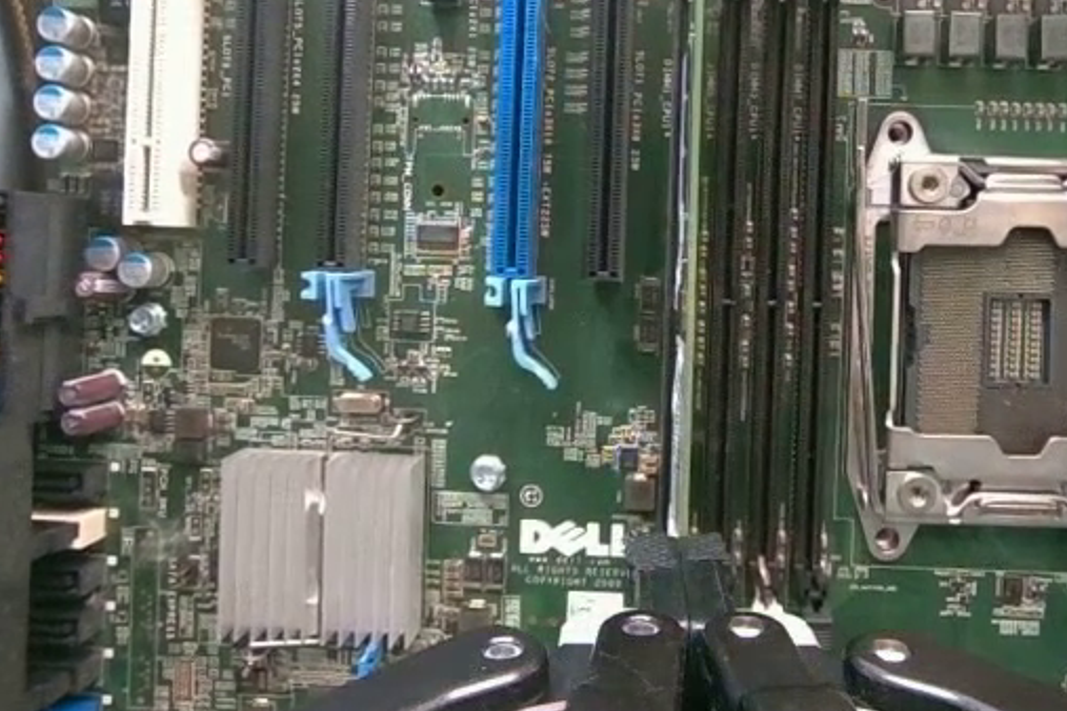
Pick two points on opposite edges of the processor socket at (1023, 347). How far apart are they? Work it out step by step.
Actual span ≈ 8.3 cm
Edge pixels: (1017, 525), (1030, 161)
Span in the image = sqrt((1030 - 1017)^2 + (525 - 161)^2) = 364 px
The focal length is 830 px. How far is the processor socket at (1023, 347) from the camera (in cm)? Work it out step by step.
Depth = focal length * actual span / span in the image = 830 * 8.3 / 364 = 18.9 cm
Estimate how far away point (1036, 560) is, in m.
0.19
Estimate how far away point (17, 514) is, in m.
0.17
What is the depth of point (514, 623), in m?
0.19
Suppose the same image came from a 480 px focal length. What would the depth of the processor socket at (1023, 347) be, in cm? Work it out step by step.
Depth = focal length * actual span / span in the image = 480 * 8.3 / 364 = 10.9 cm
